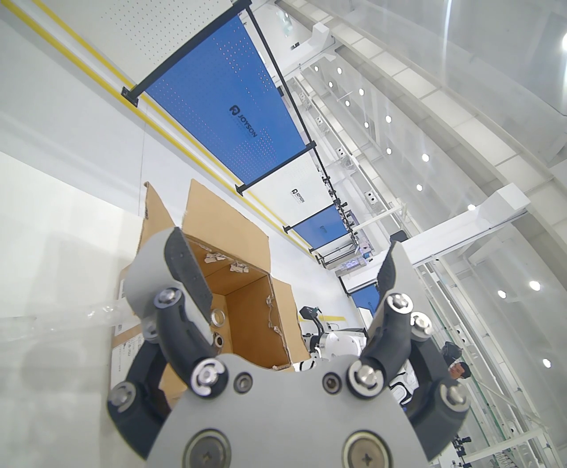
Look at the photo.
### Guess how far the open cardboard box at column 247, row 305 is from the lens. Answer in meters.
0.577 m

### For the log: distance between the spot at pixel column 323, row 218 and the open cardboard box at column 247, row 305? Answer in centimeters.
362.1 cm

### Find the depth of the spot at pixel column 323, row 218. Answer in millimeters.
4080 mm

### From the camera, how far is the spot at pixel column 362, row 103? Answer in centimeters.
925.8 cm

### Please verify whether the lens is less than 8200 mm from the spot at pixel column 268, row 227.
yes

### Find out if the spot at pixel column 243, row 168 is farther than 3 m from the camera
no

